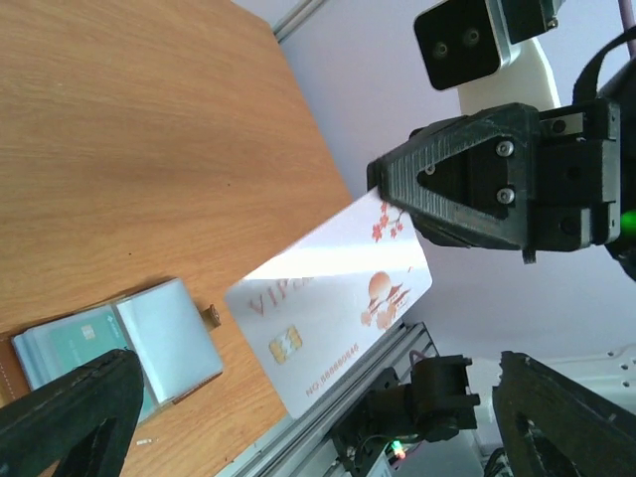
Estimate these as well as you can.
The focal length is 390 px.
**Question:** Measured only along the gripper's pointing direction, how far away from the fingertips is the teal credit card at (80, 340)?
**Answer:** Roughly 15.0 cm

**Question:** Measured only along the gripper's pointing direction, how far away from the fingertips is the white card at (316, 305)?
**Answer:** Roughly 4.2 cm

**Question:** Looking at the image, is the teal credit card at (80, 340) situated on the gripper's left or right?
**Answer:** Left

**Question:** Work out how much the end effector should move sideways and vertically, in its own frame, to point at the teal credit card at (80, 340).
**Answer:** 17.7 cm left, 12.3 cm down

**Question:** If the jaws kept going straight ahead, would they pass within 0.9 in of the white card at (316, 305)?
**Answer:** Yep

